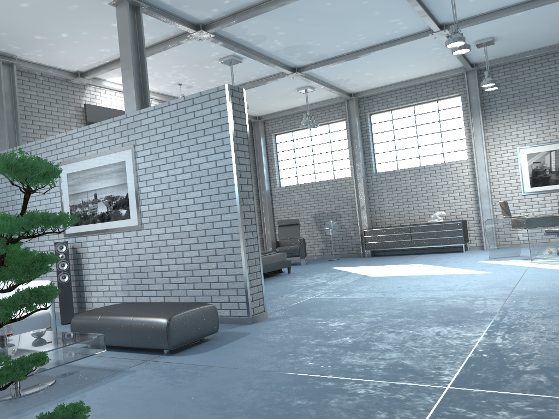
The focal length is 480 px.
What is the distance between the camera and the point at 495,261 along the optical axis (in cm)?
822

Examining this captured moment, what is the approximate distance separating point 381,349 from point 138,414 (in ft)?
5.75

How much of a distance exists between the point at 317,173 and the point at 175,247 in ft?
25.8

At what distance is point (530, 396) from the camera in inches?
96.0

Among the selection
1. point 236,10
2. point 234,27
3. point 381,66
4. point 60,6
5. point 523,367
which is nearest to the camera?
point 523,367

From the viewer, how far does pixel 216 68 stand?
9.03 metres

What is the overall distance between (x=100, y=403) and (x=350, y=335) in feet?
6.66

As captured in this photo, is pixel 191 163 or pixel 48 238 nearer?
pixel 191 163

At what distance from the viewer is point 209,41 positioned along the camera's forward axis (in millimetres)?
7698

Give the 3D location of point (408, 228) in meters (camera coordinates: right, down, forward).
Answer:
(2.90, 0.44, 10.93)

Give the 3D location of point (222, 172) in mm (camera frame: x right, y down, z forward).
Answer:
(-601, -388, 5102)

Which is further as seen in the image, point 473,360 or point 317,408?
point 473,360

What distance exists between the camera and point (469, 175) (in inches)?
422

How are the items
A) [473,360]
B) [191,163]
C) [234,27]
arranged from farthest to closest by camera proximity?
1. [234,27]
2. [191,163]
3. [473,360]

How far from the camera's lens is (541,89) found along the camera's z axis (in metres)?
9.94

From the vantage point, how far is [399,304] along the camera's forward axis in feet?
17.2

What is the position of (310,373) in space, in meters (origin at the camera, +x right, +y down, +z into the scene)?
(0.21, 1.07, 3.16)

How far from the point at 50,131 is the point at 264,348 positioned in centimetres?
623

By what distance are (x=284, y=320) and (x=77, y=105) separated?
19.9 feet

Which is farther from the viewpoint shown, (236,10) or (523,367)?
(236,10)

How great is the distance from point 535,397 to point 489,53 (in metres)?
8.91

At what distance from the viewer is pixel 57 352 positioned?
12.2 feet

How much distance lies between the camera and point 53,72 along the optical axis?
8098mm
